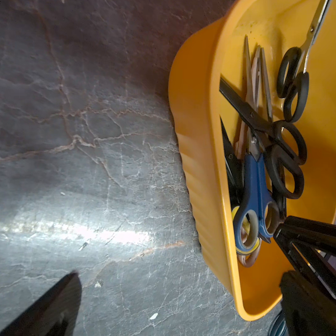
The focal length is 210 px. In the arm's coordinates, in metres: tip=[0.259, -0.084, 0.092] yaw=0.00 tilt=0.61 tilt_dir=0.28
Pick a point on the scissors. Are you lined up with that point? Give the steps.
Scissors: pixel (265, 135)
Going straight down, the gripper lands at: (121, 205)
Offset right in the image ≈ 0.127 m
Offset up in the image ≈ 0.043 m
Image right, in the arm's axes = (cos(yaw), sin(yaw)) = (cos(0.00), sin(0.00)) = (1.000, 0.000)
Image up, in the arm's axes = (-sin(yaw), cos(yaw)) = (0.000, 1.000)
Move = offset right × image right + offset up × image up = 0.127 × (1.000, 0.000) + 0.043 × (0.000, 1.000) = (0.127, 0.043) m
Goal = tip + move = (0.259, -0.084) + (0.127, 0.043) = (0.386, -0.041) m
Distance to move = √(0.127² + 0.043²) = 0.134 m
Lined up (within 0.02 m)? 0.134 ≥ 0.02, so no
